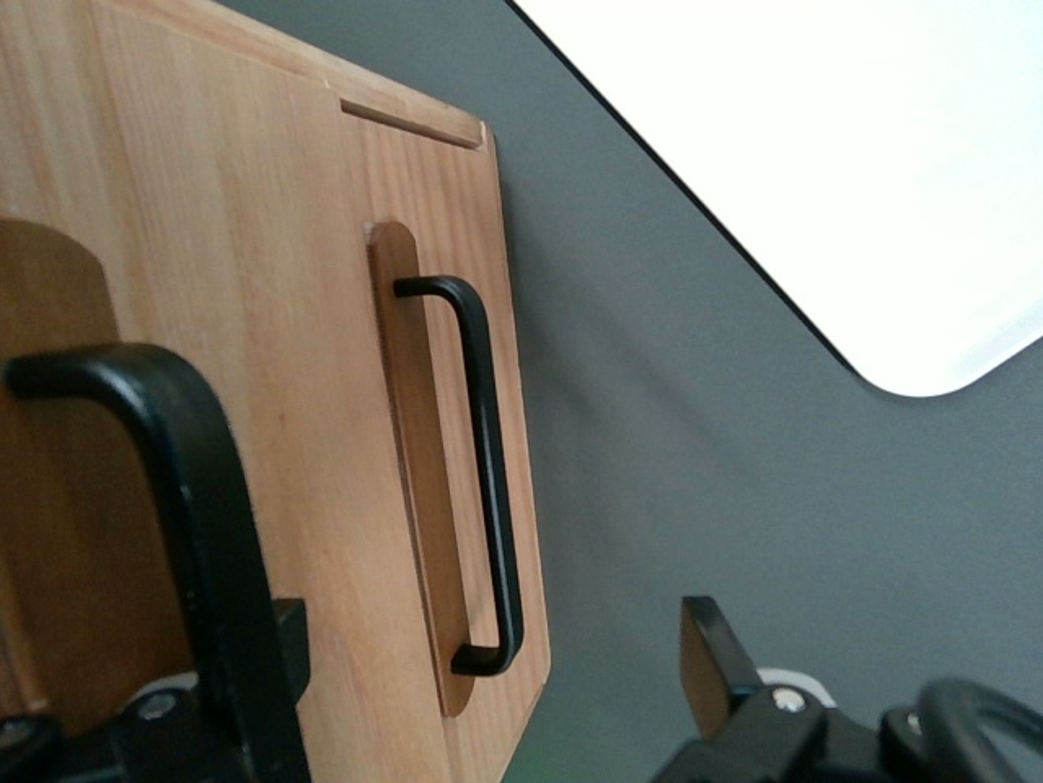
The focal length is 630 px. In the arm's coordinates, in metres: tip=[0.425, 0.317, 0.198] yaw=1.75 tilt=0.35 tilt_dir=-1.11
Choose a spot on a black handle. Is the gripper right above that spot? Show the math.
Black handle: at (479, 661)
Spot straight below the gripper: (642, 402)
Error right in the image: about -0.043 m
Error up in the image: about -0.083 m
Image right, in the arm's axes = (cos(yaw), sin(yaw)) = (cos(1.75), sin(1.75)) = (-0.178, 0.984)
Image up, in the arm's axes = (-sin(yaw), cos(yaw)) = (-0.984, -0.178)
Move = error right * image right + error up * image up = -0.043 * (-0.178, 0.984) + (-0.083) * (-0.984, -0.178) = (0.089, -0.028) m
New position = tip + move = (0.425, 0.317) + (0.089, -0.028) = (0.514, 0.289) m
Length of the move = sqrt(0.089^2 + (-0.028)^2) = 0.093 m
Lined up (within 0.02 m)? 0.093 >= 0.02, so no
